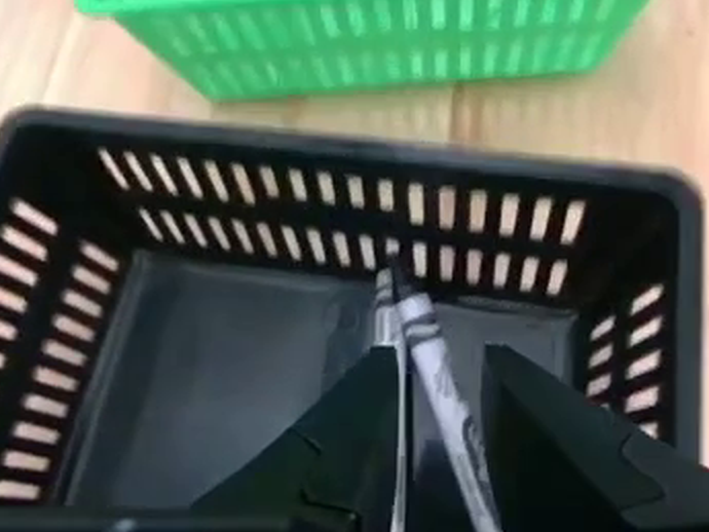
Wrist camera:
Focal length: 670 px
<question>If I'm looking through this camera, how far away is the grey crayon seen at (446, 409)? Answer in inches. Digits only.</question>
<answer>6</answer>
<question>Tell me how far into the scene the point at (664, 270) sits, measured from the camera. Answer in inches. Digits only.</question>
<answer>5</answer>
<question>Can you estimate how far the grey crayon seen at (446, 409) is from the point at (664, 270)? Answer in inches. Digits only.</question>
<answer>2</answer>
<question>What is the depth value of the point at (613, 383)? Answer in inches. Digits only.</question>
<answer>6</answer>
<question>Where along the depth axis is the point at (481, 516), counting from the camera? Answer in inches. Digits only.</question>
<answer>6</answer>
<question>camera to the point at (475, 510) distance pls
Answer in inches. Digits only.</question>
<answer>6</answer>
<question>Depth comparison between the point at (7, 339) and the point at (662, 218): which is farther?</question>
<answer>point at (7, 339)</answer>
